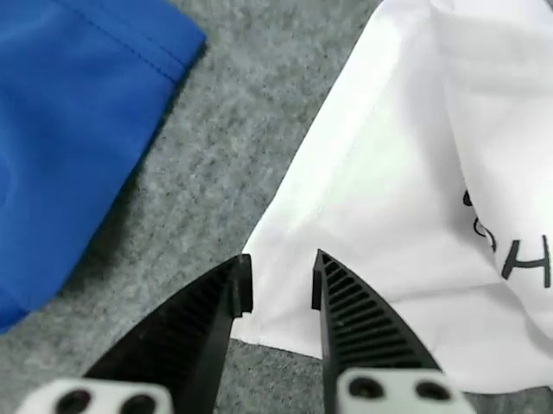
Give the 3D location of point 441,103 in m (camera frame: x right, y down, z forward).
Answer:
(0.062, -0.035, 0.141)

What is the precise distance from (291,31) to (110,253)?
0.101 m

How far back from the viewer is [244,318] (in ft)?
0.491

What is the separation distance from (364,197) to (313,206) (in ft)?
0.065

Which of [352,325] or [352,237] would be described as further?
[352,237]

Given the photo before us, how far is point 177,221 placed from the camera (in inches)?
5.65

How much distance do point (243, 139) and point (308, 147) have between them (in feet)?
0.076

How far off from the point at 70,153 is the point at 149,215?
0.033 metres

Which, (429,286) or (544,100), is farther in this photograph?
(429,286)

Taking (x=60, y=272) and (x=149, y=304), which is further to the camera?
(x=149, y=304)

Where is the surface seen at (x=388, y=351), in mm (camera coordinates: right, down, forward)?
(26, 32, 85)

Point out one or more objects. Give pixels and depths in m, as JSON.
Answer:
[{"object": "blue shirt", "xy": [70, 121], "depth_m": 0.126}]

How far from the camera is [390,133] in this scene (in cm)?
14.6

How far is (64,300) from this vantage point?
146 millimetres

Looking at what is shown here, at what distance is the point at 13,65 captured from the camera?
121 mm

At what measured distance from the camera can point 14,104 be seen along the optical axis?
0.397 feet

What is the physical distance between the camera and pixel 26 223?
0.115 metres

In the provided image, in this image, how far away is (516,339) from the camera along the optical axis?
0.157 metres
